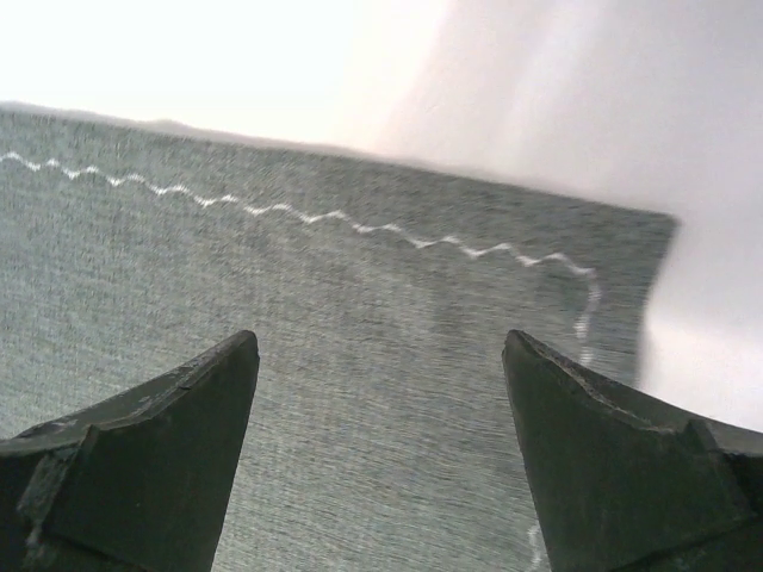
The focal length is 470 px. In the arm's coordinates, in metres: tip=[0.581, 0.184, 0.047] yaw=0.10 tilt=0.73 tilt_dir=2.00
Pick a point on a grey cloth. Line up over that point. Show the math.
Grey cloth: at (383, 461)
Where the gripper would land: (402, 313)
Offset right in the image ~ -0.008 m
Offset up in the image ~ -0.066 m
Image right, in the arm's axes = (cos(yaw), sin(yaw)) = (cos(0.10), sin(0.10)) = (0.995, 0.100)
Image up, in the arm's axes = (-sin(yaw), cos(yaw)) = (-0.100, 0.995)
Move = offset right * image right + offset up * image up = -0.008 * (0.995, 0.100) + (-0.066) * (-0.100, 0.995) = (-0.001, -0.066) m
Goal = tip + move = (0.581, 0.184) + (-0.001, -0.066) = (0.580, 0.118) m
Distance to move = sqrt((-0.001)**2 + (-0.066)**2) = 0.066 m
Lined up already (within 0.02 m)? 0.066 >= 0.02, so no
